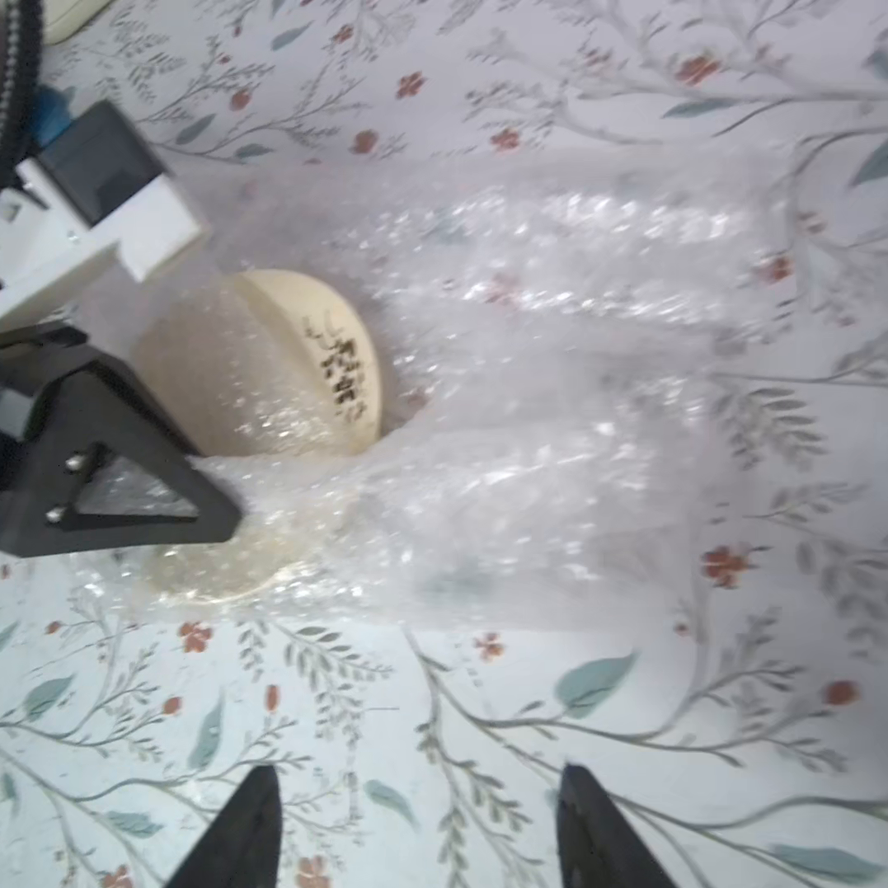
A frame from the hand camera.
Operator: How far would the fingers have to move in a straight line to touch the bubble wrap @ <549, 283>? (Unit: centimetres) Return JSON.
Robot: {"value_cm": 21.2}
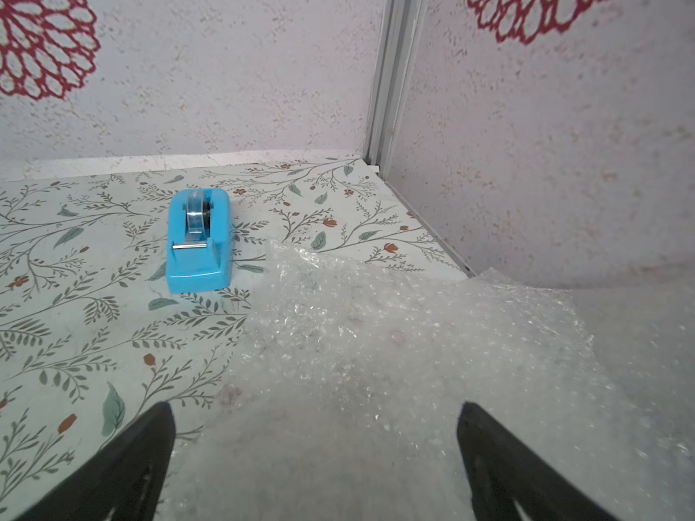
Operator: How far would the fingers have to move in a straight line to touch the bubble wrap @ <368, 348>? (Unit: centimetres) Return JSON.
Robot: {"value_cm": 13.1}
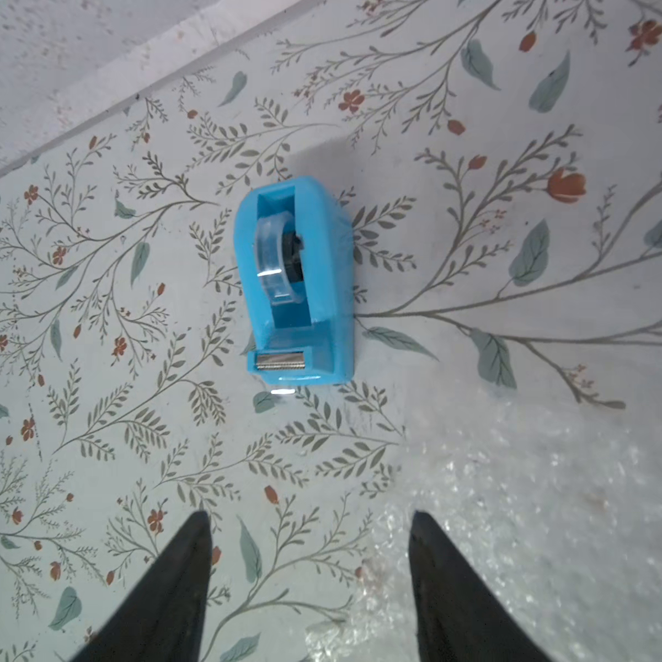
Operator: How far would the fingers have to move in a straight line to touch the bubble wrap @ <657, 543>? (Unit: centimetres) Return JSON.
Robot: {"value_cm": 15.1}
